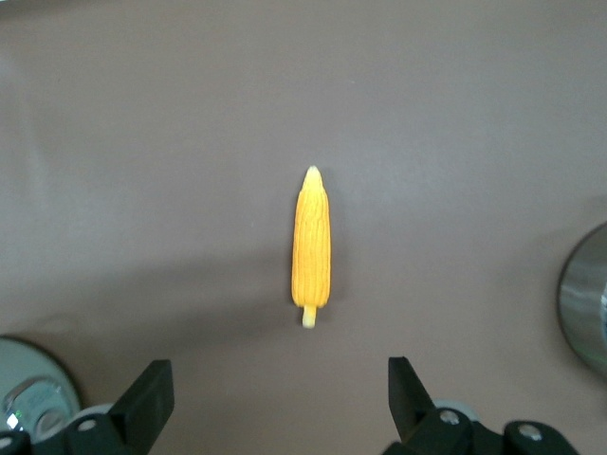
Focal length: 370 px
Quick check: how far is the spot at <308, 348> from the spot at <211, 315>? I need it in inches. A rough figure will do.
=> The real-world distance between the spot at <308, 348> and the spot at <211, 315> is approximately 6 in.
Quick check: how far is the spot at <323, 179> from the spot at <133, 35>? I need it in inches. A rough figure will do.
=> The real-world distance between the spot at <323, 179> and the spot at <133, 35> is approximately 13 in.
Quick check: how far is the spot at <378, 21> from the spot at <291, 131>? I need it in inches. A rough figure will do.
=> The real-world distance between the spot at <378, 21> and the spot at <291, 131> is approximately 7 in.
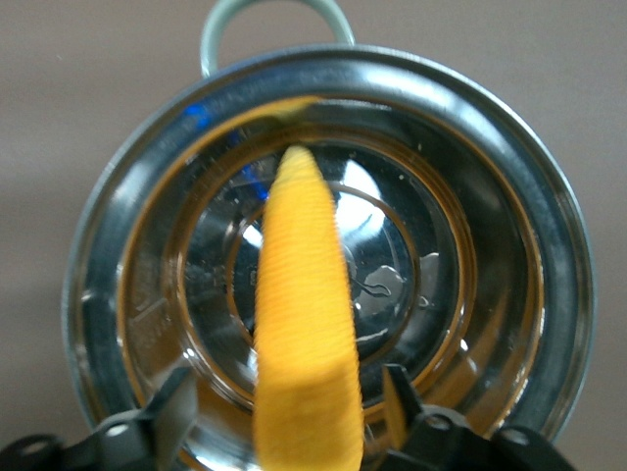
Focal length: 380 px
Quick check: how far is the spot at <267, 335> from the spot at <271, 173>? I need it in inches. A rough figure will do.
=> The real-world distance between the spot at <267, 335> and the spot at <271, 173> is approximately 4 in.
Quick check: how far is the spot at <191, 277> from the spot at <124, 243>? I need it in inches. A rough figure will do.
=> The real-world distance between the spot at <191, 277> and the spot at <124, 243> is approximately 3 in.
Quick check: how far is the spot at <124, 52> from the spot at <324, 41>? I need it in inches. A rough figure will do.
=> The real-world distance between the spot at <124, 52> and the spot at <324, 41> is approximately 6 in.
